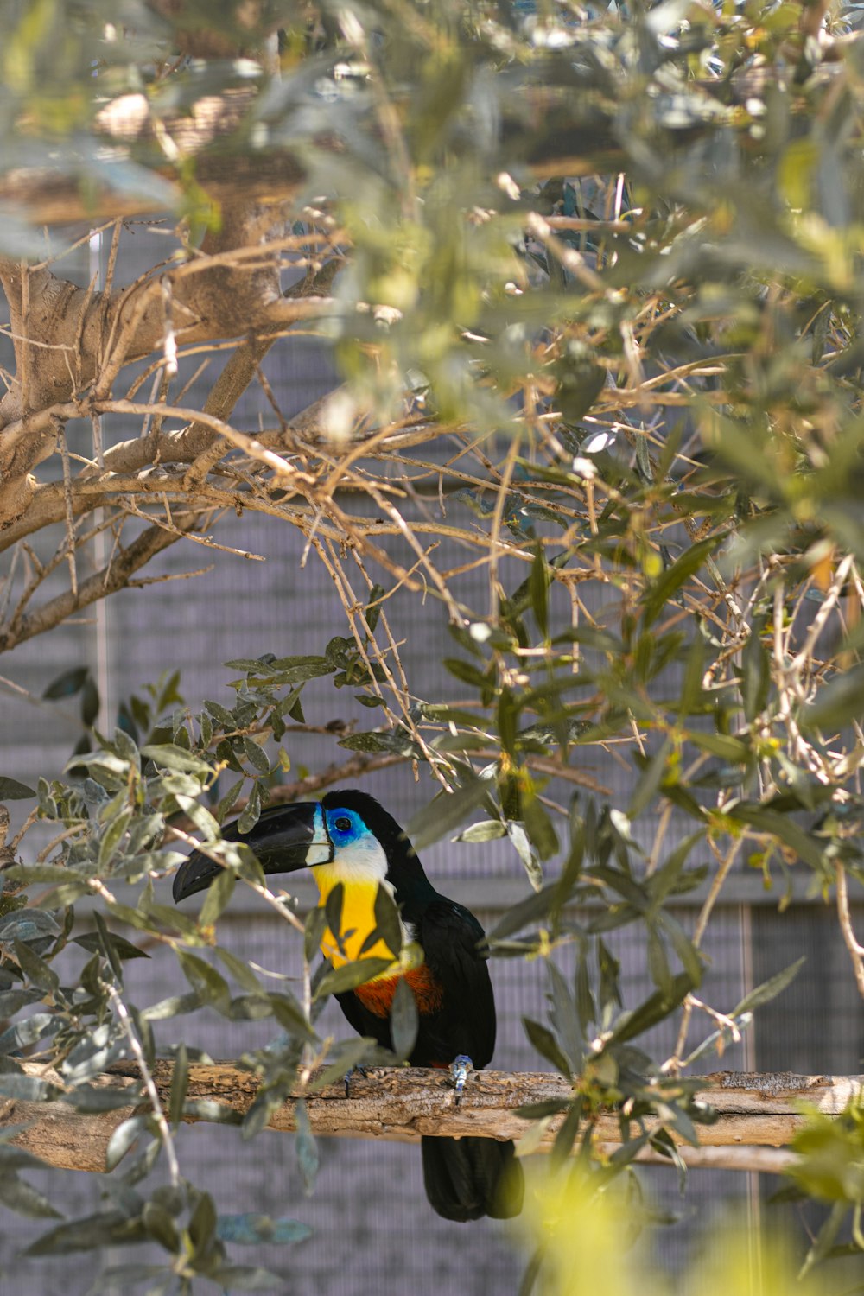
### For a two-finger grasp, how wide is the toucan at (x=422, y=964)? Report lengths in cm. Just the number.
11.3

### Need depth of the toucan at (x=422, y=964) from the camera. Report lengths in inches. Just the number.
52.0

